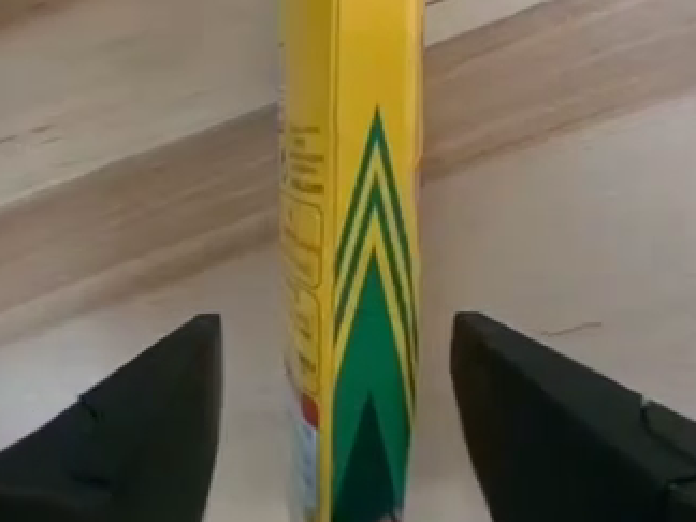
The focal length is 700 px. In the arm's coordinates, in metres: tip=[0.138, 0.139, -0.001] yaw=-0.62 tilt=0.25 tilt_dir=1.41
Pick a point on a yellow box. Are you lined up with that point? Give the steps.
Yellow box: at (351, 211)
Spot straight below the gripper: (343, 338)
Gap right in the picture: about 0.002 m
Gap up in the picture: about 0.022 m
Picture right, in the arm's axes = (cos(yaw), sin(yaw)) = (cos(-0.62), sin(-0.62)) = (0.814, -0.581)
Picture up, in the arm's axes = (-sin(yaw), cos(yaw)) = (0.581, 0.814)
Move = gap right * picture right + gap up * picture up = 0.002 * (0.814, -0.581) + 0.022 * (0.581, 0.814) = (0.014, 0.017) m
New position = tip + move = (0.138, 0.139) + (0.014, 0.017) = (0.152, 0.156) m
Distance to move = sqrt(0.014^2 + 0.017^2) = 0.022 m
Lined up (within 0.02 m)? 0.022 >= 0.02, so no
